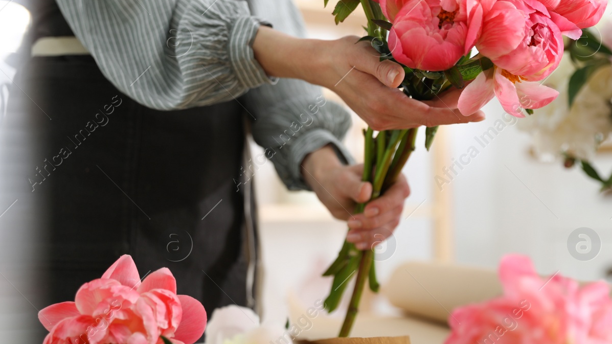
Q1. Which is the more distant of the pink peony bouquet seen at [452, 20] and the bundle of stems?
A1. the bundle of stems

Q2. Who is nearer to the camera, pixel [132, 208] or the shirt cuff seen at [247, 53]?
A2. the shirt cuff seen at [247, 53]

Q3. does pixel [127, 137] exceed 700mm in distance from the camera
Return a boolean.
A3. true

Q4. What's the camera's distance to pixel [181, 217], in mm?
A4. 1131mm

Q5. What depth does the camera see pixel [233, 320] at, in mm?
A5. 640mm

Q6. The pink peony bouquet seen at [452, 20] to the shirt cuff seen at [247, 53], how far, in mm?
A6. 271mm

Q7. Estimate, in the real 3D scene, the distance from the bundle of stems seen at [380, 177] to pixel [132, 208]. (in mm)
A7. 299mm

